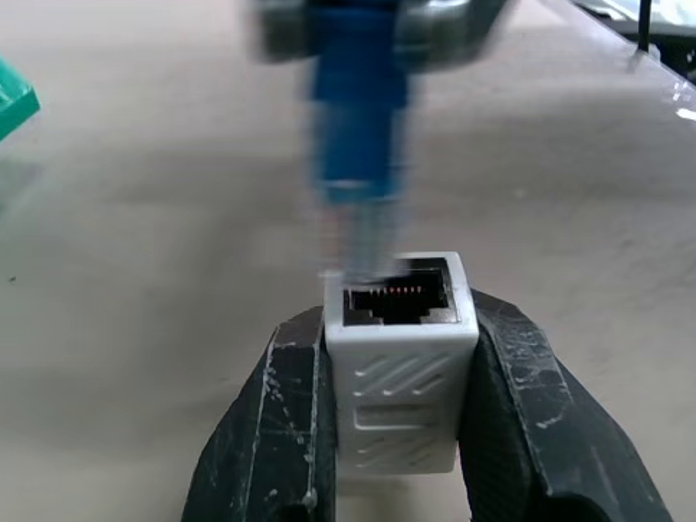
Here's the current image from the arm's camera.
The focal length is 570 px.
Checking: how far is the surface at (439, 317) from my camera right now? In cm, please.
7.9 cm
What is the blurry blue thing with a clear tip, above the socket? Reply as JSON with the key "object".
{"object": "network cable plug"}
need distance the white coupler located at (397, 358) to the surface at (118, 350)
In cm, please.
7.1 cm
How much distance separates the camera from the white coupler located at (397, 358)? In cm, please.
7.8 cm
what is distance of the surface at (600, 212) to the camera
In cm, please.
16.1 cm
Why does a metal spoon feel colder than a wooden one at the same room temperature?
Metal conducts heat away from your hand faster than wood does.
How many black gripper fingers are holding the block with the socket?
Two fingers
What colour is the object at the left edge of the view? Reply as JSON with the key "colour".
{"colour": "green"}
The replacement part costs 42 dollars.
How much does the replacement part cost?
42 dollars
